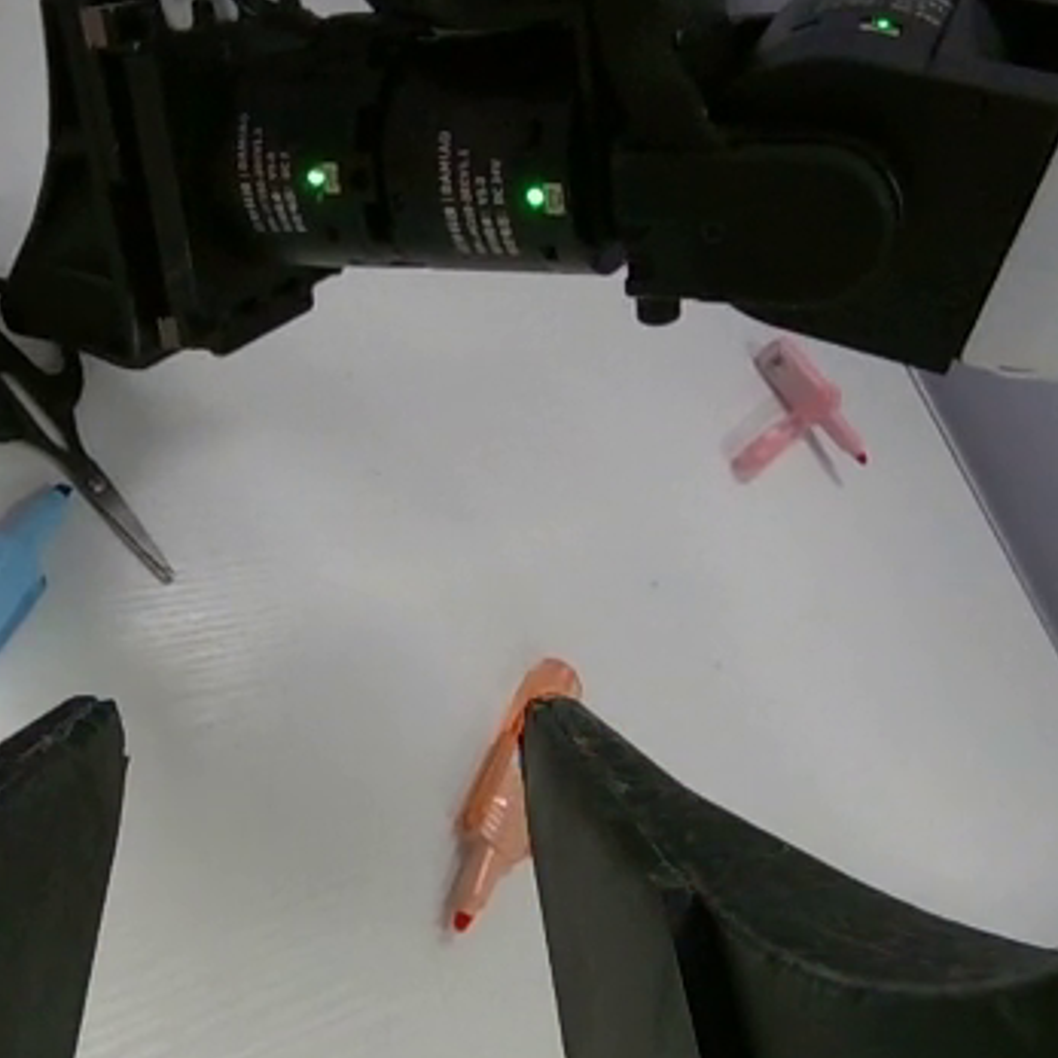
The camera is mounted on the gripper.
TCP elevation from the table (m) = 0.205
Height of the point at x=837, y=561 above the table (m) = 0.000
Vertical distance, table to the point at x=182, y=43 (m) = 0.132
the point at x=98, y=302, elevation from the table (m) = 0.051
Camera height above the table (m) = 0.328
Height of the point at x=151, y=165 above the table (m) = 0.112
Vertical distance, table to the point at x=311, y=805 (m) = 0.000
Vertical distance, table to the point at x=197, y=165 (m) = 0.115
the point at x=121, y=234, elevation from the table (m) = 0.088
